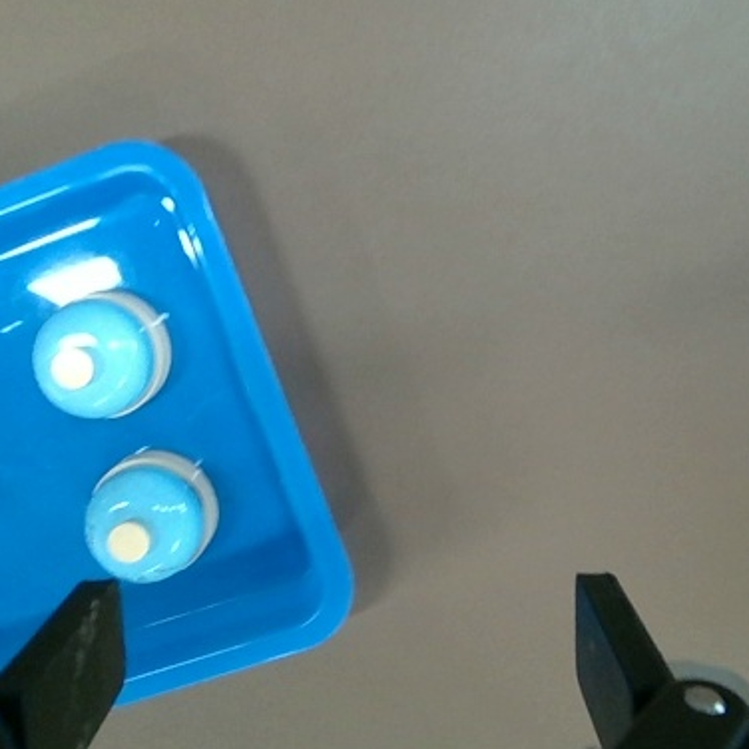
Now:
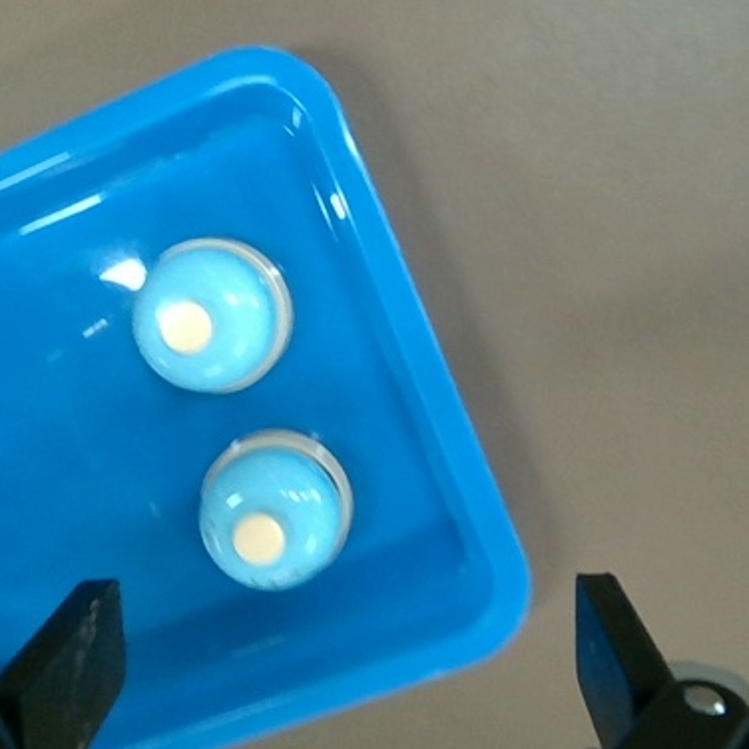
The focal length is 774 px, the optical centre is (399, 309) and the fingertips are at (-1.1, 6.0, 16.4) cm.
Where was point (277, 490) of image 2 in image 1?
[148, 503]
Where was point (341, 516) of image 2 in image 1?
[204, 524]
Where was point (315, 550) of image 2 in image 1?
[178, 552]
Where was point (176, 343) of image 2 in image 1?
[64, 381]
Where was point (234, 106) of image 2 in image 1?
[121, 185]
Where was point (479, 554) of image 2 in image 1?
[313, 562]
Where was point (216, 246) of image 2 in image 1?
[106, 298]
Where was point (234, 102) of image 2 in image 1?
[120, 183]
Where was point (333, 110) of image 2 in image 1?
[199, 195]
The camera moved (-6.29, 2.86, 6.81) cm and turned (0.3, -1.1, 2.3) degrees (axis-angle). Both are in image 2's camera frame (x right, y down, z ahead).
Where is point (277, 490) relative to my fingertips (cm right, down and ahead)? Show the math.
Match in image 1: (148, 503)
Lens distortion: small
With the camera's turn undone = (148, 503) rotated by (-0.3, 1.1, -2.3) degrees = (172, 516)
Disparity in x = 172 - 277 = -105 px
Pixels from centre = 172 - 399 = -227 px
Depth = (focal length * move right - pixels from centre * move ahead) / disparity = (774 * (-6.29) - (-227) * 6.81) / (-105) = (-4868.46 - (-1545.87)) / (-105) = -3322.59 / (-105) = 31.6 cm
Right of the camera = (x - centre x) * depth / focal length = (277 - 399) * 31.6 / 774 = -5.0 cm
Down from the camera = (y - centre y) * depth / focal length = (490 - 309) * 31.6 / 774 = 7.4 cm
From the fingertips = (right, down, depth) - fingertips = (-5.0, 7.4, 31.6) - (-1.1, 6.0, 16.4) = (-3.9, 1.4, 15.2) cm
Between the fingers? no
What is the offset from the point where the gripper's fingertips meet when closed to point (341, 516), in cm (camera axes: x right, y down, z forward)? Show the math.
Match in image 1: (204, 524)
Lens distortion: small
With the camera's turn undone = (204, 524) rotated by (-0.3, 1.1, -2.3) degrees = (228, 535)
Disparity in x = 228 - 341 = -113 px
Pixels from centre = 228 - 399 = -171 px
Depth = (focal length * move right - pixels from centre * move ahead) / disparity = (774 * (-6.29) - (-171) * 6.81) / (-113) = (-4868.46 - (-1164.51)) / (-113) = -3703.95 / (-113) = 32.8 cm
Right of the camera = (x - centre x) * depth / focal length = (341 - 399) * 32.8 / 774 = -2.5 cm
Down from the camera = (y - centre y) * depth / focal length = (516 - 309) * 32.8 / 774 = 8.8 cm
From the fingertips = (right, down, depth) - fingertips = (-2.5, 8.8, 32.8) - (-1.1, 6.0, 16.4) = (-1.4, 2.8, 16.4) cm
Between the fingers? no
